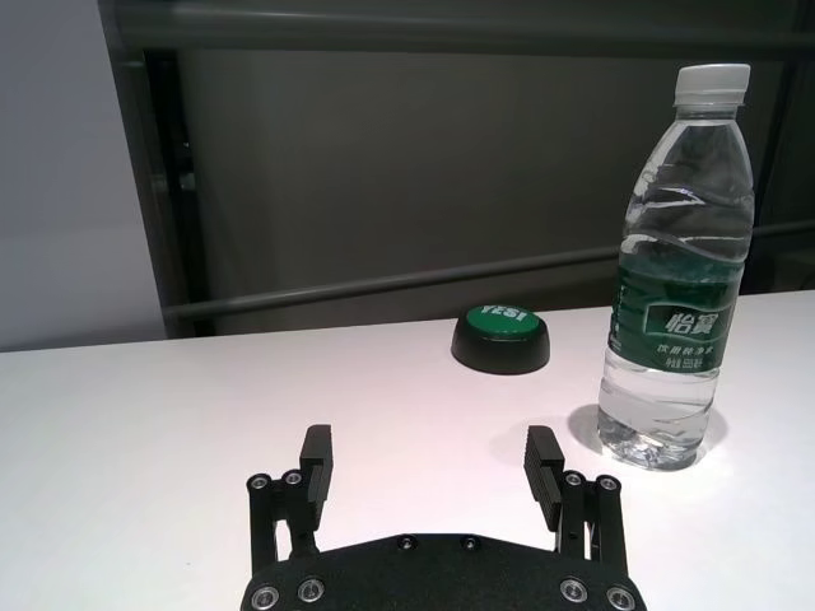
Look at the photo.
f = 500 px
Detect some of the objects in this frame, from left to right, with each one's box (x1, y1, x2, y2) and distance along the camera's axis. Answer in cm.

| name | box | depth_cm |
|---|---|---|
| green and black button | [451, 306, 550, 374] | 40.4 |
| clear plastic water bottle | [599, 65, 754, 470] | 25.5 |

